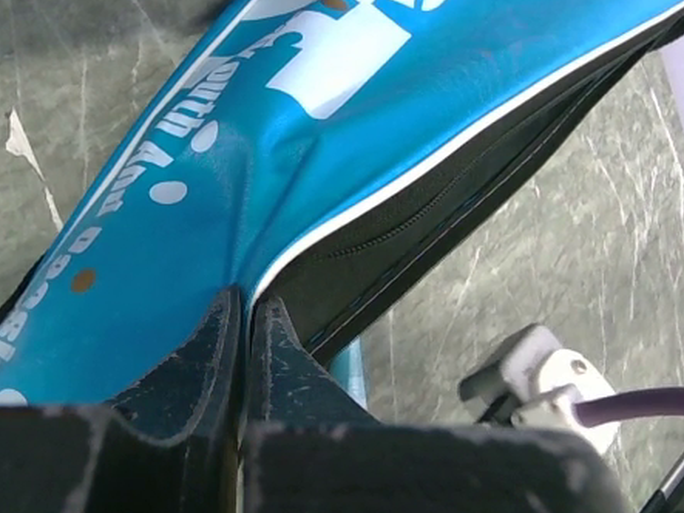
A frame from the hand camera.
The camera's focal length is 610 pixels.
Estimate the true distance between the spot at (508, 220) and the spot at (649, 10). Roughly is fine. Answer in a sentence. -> The direct distance between the spot at (508, 220) and the spot at (649, 10) works out to 234mm.
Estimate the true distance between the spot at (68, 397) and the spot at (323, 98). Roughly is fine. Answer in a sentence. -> The direct distance between the spot at (68, 397) and the spot at (323, 98) works out to 112mm.
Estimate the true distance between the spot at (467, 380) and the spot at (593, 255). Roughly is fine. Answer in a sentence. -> The direct distance between the spot at (467, 380) and the spot at (593, 255) works out to 343mm.
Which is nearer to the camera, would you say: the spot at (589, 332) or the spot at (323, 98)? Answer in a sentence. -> Of the spot at (589, 332) and the spot at (323, 98), the camera is closer to the spot at (323, 98).
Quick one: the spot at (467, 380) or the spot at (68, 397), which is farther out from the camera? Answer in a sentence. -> Measured from the camera, the farther of the spot at (68, 397) and the spot at (467, 380) is the spot at (467, 380).
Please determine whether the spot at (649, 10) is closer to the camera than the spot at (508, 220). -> Yes.
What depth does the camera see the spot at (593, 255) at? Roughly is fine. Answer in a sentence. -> The spot at (593, 255) lies at roughly 516mm from the camera.
